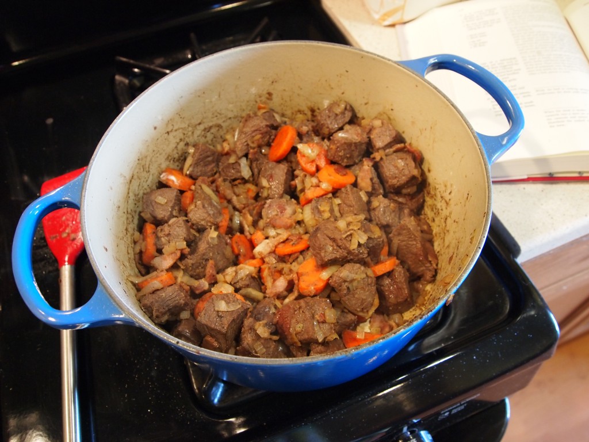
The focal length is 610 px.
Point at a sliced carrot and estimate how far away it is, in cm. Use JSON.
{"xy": [148, 243], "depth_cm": 45.8}
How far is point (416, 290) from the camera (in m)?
0.450
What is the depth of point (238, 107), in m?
0.507
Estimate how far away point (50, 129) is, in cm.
55.7
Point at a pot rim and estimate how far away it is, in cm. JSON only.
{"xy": [310, 358], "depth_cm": 33.0}
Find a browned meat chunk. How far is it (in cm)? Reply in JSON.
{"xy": [414, 250], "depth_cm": 45.0}
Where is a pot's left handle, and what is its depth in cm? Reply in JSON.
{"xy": [26, 275], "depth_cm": 36.3}
